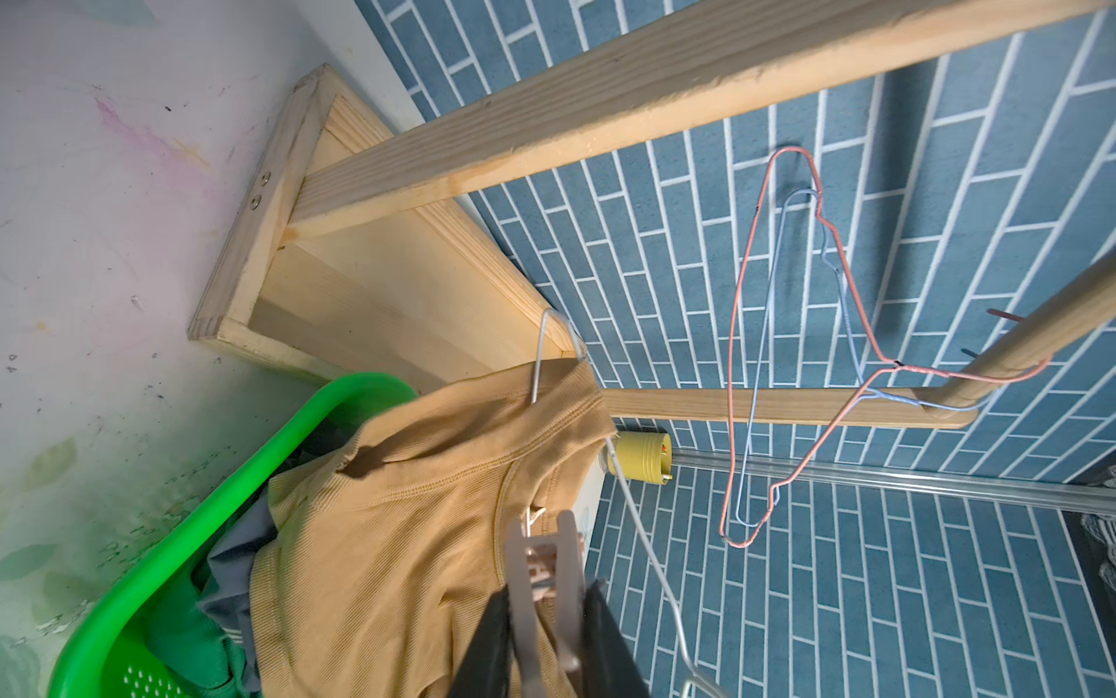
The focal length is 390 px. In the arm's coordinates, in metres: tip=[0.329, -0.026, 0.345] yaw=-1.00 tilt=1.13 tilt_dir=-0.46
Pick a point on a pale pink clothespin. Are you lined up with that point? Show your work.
Pale pink clothespin: at (543, 574)
Where the gripper would land, going straight down: (103, 462)
Gap right in the image ≈ -0.008 m (measured in the arm's xy plane; from this camera angle, the point appears right of the landing spot)
Gap up in the image ≈ 0.008 m (measured in the arm's xy plane; from this camera angle, the point appears below the landing spot)
Image right, in the arm's axes = (cos(yaw), sin(yaw)) = (cos(-1.00), sin(-1.00)) = (0.540, -0.841)
Image up, in the arm's axes = (-sin(yaw), cos(yaw)) = (0.841, 0.540)
Move = gap right × image right + gap up × image up = -0.008 × (0.540, -0.841) + 0.008 × (0.841, 0.540) = (0.002, 0.011) m
Target = tip + move = (0.329, -0.026) + (0.002, 0.011) = (0.331, -0.015) m
Length of the move = √(0.002² + 0.011²) = 0.011 m
Lined up (within 0.02 m)? 0.011 < 0.02, so yes
